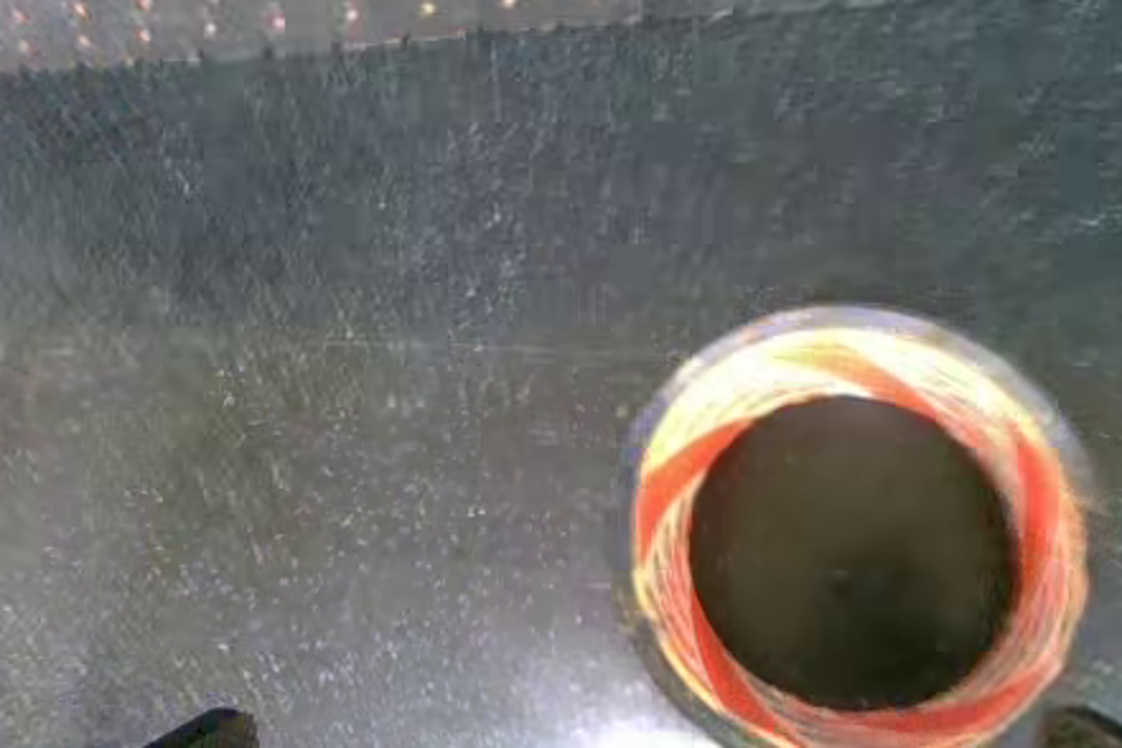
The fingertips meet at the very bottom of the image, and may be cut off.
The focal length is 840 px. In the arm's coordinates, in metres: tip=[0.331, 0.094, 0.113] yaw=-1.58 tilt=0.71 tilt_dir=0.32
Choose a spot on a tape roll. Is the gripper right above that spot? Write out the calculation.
Tape roll: at (1057, 545)
Spot straight below the gripper: (763, 670)
Gap right in the image ~ 0.058 m
Gap up in the image ~ 0.026 m
Image right, in the arm's axes = (cos(yaw), sin(yaw)) = (cos(-1.58), sin(-1.58)) = (-0.009, -1.000)
Image up, in the arm's axes = (-sin(yaw), cos(yaw)) = (1.000, -0.009)
Move = gap right * image right + gap up * image up = 0.058 * (-0.009, -1.000) + 0.026 * (1.000, -0.009) = (0.025, -0.058) m
New position = tip + move = (0.331, 0.094) + (0.025, -0.058) = (0.356, 0.036) m
Length of the move = sqrt(0.025**2 + (-0.058)**2) = 0.063 m
Lined up (within 0.02 m)? 0.063 >= 0.02, so no
